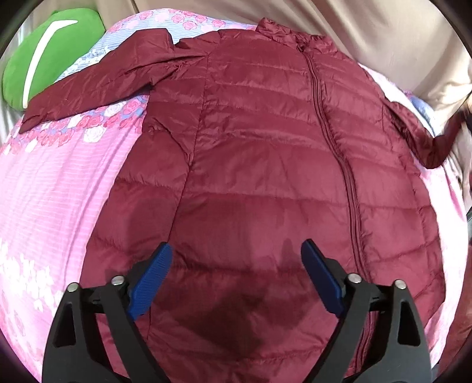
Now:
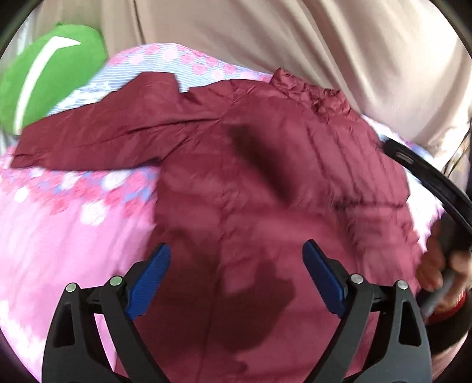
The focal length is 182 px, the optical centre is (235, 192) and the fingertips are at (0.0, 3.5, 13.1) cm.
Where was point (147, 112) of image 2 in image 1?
[141, 56]
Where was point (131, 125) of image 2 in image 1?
[127, 67]
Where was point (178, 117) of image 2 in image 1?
[168, 56]
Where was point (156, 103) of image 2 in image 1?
[149, 48]
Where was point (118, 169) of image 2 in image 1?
[116, 101]
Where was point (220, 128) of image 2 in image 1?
[205, 62]
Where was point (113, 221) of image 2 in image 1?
[109, 136]
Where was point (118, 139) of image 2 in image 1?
[116, 80]
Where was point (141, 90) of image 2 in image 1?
[136, 42]
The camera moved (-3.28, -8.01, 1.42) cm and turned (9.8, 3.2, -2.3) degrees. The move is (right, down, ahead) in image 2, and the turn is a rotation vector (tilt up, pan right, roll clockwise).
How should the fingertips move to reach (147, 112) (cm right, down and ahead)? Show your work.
Match in image 1: (141, 56)
Lens distortion: too large to triangulate
Depth ≈ 22.1 cm
Right of the camera ≈ -12.6 cm
Down from the camera ≈ -11.5 cm
From the fingertips = (right, down, depth) − fingertips = (-12.6, -11.5, 22.1) − (0.0, 3.5, 13.1) = (-12.6, -15.0, 9.0) cm
Between the fingers? no
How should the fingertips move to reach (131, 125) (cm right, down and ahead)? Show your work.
Match in image 1: (127, 67)
Lens distortion: too large to triangulate
Depth ≈ 21.5 cm
Right of the camera ≈ -14.7 cm
Down from the camera ≈ -9.4 cm
From the fingertips = (right, down, depth) − fingertips = (-14.7, -9.4, 21.5) − (0.0, 3.5, 13.1) = (-14.7, -12.9, 8.4) cm
Between the fingers? no
